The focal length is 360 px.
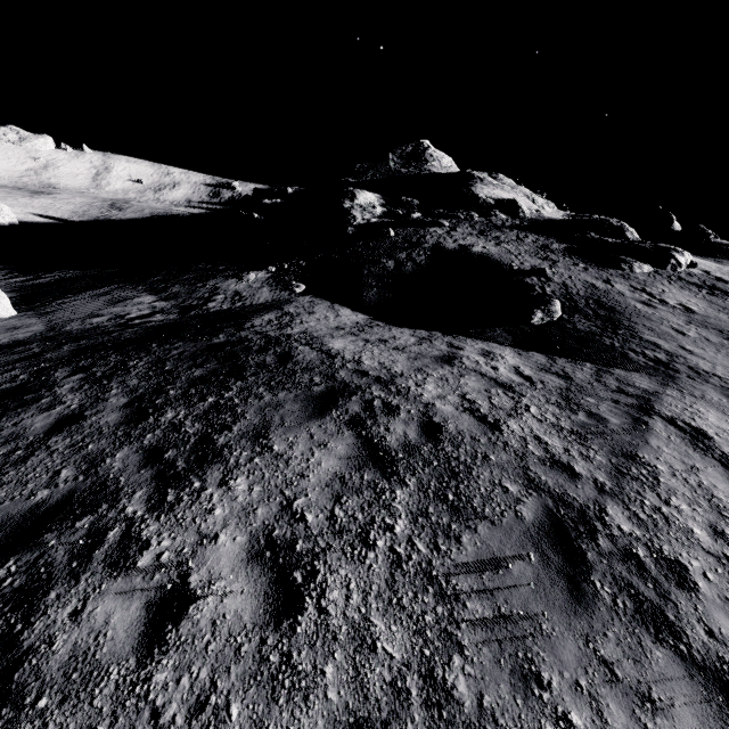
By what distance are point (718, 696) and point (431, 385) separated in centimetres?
529

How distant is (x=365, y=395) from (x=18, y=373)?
710 cm

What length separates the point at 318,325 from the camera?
40.4 feet

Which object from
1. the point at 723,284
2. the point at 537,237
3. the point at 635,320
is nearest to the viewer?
the point at 635,320

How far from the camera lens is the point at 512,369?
30.7 feet

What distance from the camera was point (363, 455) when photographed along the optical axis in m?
5.34

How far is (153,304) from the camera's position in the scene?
14.5 metres

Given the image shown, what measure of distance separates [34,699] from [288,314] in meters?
11.4

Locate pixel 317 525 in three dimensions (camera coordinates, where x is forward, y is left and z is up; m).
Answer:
(4.19, 0.54, -1.85)

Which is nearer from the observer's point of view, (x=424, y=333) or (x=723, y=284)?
(x=424, y=333)

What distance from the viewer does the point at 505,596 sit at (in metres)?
3.64

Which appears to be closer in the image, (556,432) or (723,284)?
(556,432)

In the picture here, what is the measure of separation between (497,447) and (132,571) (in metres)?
4.87

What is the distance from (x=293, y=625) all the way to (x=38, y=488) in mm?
3626

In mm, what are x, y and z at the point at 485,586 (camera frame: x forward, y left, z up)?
(3725, -1240, -2264)

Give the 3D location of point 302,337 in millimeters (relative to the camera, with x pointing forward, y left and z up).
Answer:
(10336, 1760, 759)

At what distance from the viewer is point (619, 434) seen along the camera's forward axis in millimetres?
6422

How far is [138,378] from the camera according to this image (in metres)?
7.34

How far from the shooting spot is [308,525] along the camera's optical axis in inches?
165

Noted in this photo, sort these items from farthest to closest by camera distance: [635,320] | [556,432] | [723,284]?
[723,284]
[635,320]
[556,432]

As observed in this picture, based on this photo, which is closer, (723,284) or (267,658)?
(267,658)

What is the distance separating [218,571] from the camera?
11.9ft

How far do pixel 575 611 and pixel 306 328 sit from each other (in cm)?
961
